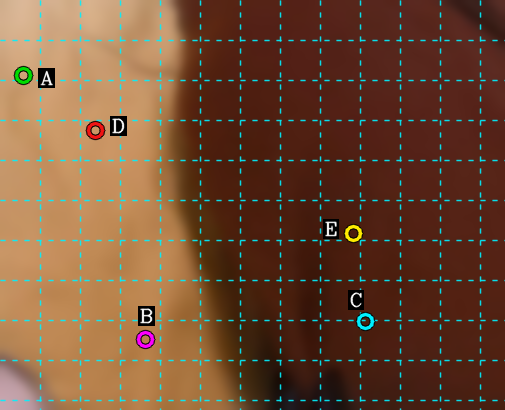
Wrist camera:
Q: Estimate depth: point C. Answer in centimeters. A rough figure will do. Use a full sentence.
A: The depth of point C is 19 cm.
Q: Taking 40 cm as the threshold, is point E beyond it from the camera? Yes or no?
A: No.
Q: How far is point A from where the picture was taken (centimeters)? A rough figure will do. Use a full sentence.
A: The distance from the camera to point A is 17 cm.
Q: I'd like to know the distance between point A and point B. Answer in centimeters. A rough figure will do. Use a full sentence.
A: From point A to point B it is 9 cm.
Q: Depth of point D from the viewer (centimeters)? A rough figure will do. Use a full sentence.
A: From the viewpoint of this photo, point D is 18 cm away.
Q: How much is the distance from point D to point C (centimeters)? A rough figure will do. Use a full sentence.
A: Measured in 3D, the distance from point D to point C is 11 cm.
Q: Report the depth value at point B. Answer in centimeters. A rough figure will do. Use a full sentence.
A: The camera sees point B at a depth of 16 cm.
